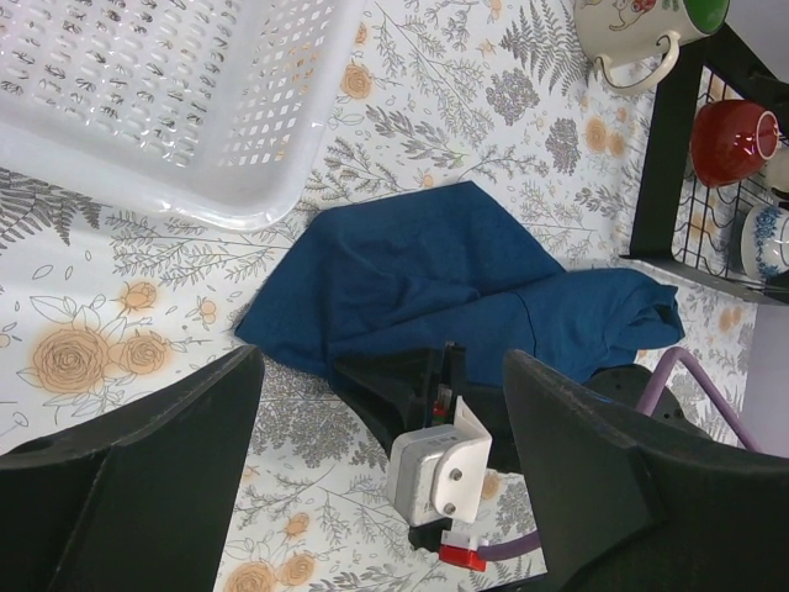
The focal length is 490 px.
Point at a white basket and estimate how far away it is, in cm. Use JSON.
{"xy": [185, 107], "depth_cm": 32.3}
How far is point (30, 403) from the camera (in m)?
0.294
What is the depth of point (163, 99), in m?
0.315
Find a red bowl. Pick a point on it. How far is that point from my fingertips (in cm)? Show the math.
Where the fingertips would meet: pixel (380, 359), depth: about 14.9 cm
Red bowl: pixel (735, 132), depth: about 59.5 cm
Forward = object depth - fingertip depth = 59.5 - 14.9 = 44.6 cm
Right of the fingertips: about 43.9 cm
Down from the fingertips: about -22.7 cm
Straight-line distance = sqrt(forward^2 + right^2 + down^2) = sqrt(44.6^2 + 43.9^2 + (-22.7)^2) = 66.6 cm
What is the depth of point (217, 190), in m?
0.295
